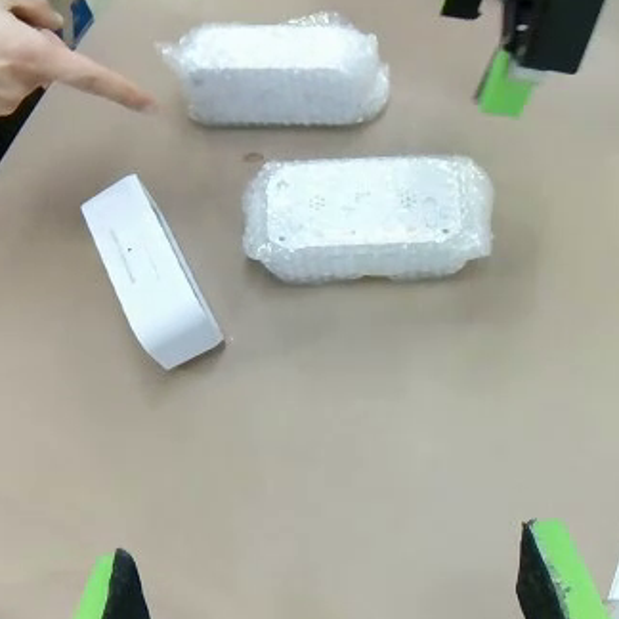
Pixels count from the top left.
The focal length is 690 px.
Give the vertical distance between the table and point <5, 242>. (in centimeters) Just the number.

0.0

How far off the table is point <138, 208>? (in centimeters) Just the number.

7.1

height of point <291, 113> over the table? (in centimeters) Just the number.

2.2

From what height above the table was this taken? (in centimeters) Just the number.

46.1

